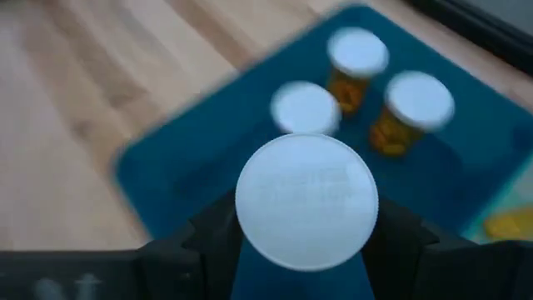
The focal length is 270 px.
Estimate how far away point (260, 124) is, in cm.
27.3
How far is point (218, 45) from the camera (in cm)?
32.4
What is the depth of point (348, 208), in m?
0.08
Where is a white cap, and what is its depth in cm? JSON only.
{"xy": [306, 192], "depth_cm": 8.5}
